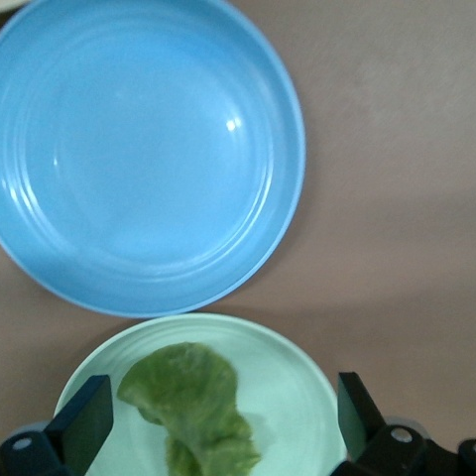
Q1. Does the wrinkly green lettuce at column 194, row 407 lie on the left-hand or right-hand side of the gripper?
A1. Left

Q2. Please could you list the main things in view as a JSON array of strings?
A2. ["blue plate", "mint green plate", "lettuce", "black gripper jaws", "brown surface"]

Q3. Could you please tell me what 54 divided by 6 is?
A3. Nine

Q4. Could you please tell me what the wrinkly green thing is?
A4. It looks like a piece of lettuce.

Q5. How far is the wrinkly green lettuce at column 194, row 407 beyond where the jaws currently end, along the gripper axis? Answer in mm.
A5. 74 millimeters

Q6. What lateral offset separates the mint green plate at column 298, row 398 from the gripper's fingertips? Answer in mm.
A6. Right 45 millimeters

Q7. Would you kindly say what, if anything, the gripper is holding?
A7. Nothing, its jaws are open.

